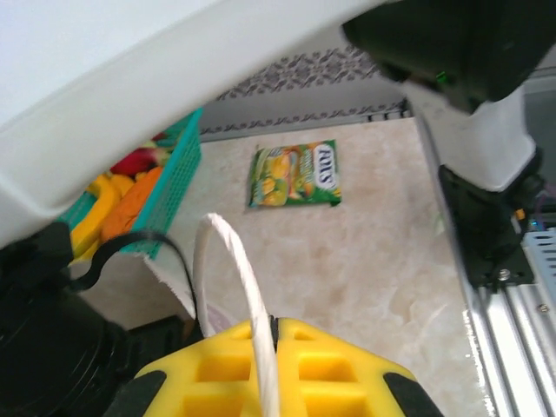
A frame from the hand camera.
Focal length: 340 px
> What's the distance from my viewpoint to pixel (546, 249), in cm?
42.0
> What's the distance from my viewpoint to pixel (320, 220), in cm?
52.4
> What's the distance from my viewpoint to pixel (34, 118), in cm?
7.4
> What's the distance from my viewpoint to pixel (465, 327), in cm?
38.9
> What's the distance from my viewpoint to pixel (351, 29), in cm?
18.9
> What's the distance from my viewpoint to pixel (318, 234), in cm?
50.9
